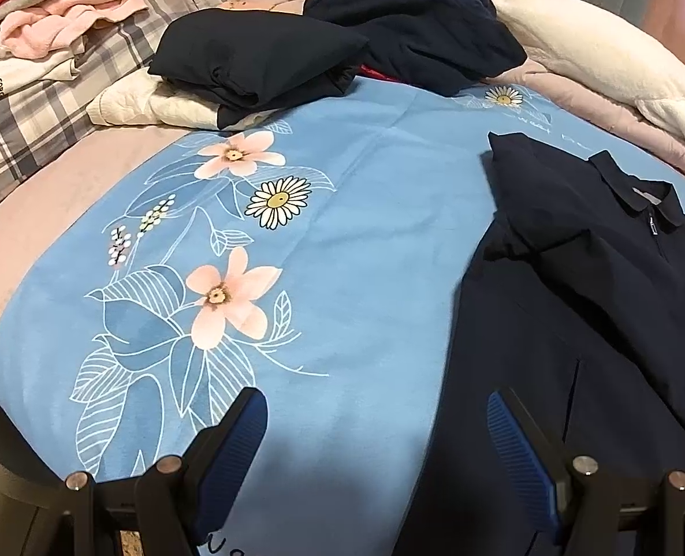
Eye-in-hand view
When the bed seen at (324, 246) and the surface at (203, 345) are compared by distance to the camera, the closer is the surface at (203, 345).
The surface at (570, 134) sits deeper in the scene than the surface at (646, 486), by 0.427 m.
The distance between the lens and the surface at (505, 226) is 0.271 m.
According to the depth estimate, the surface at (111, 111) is 0.420 m from the camera.
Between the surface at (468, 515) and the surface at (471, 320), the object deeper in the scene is the surface at (471, 320).
